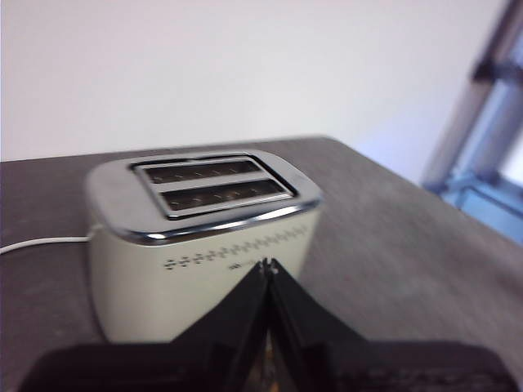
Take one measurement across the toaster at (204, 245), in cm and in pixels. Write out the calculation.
Real span ≈ 24.2 cm
Edges: (89, 252), (310, 239)
Span in the image = √((310 - 89)² + (252 - 239)²) = 221 px
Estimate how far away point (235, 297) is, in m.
0.10
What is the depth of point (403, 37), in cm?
117.2
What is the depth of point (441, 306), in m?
0.59
